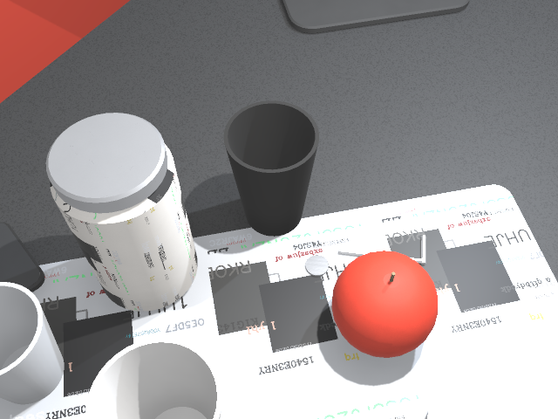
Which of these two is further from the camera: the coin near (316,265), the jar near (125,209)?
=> the coin
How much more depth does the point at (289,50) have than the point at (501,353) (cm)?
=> 22.2 cm
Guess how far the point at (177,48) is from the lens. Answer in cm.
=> 66.6 cm
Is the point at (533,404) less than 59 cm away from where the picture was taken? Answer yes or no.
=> yes
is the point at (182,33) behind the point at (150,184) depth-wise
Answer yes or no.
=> yes
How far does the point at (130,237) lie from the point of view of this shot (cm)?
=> 39.5 cm
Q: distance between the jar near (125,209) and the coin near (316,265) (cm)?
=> 18.9 cm
